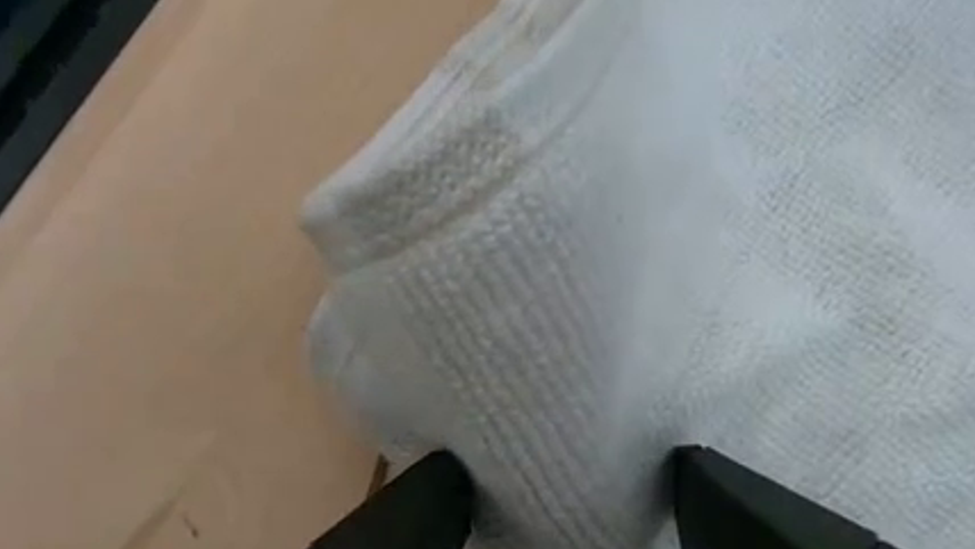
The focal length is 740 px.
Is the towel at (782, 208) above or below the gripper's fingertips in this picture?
above

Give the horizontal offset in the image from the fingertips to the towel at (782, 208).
right 3.6 cm

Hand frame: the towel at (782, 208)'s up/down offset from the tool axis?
up 3.7 cm

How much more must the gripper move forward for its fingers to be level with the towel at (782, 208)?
2.8 cm

